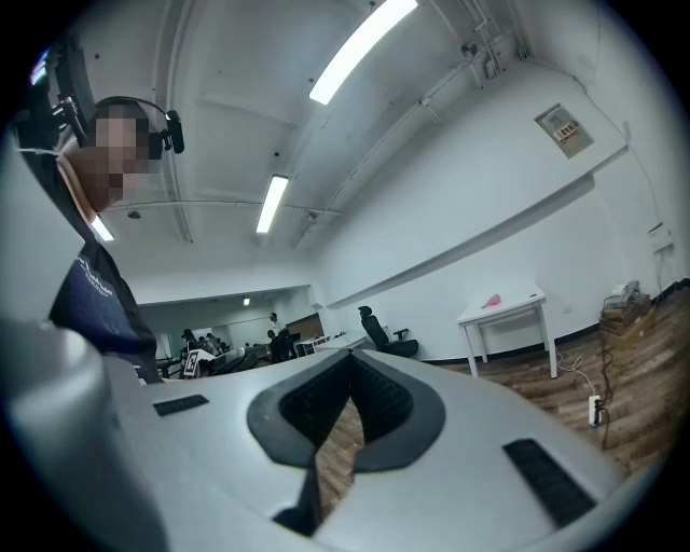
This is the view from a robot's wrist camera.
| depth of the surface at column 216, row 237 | 278.2 centimetres |
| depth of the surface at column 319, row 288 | 385.5 centimetres |
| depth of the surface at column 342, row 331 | 356.2 centimetres |
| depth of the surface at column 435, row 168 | 165.4 centimetres |
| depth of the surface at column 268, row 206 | 195.6 centimetres |
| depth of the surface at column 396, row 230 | 216.8 centimetres |
